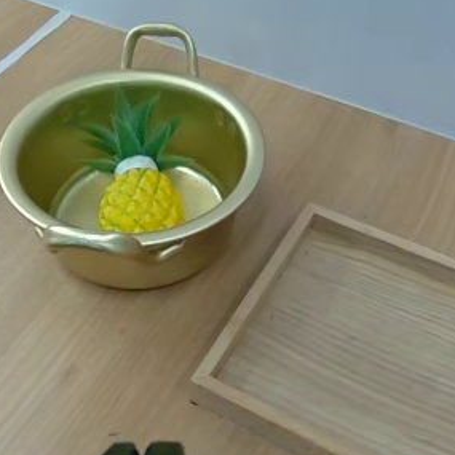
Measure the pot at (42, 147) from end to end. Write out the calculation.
True size ≈ 15.7 cm
Edges: (72, 82), (212, 260)
Size in pixels = √((212 - 72)² + (260 - 82)²) = 226 px
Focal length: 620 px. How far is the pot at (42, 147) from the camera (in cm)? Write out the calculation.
Depth = focal length × true size / size in pixels = 620 × 15.7 / 226 = 43.1 cm
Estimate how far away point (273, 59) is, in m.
0.532
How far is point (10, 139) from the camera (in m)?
0.387
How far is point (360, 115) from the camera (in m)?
0.517
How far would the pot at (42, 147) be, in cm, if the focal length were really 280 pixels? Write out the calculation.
Depth = focal length × true size / size in pixels = 280 × 15.7 / 226 = 19.5 cm
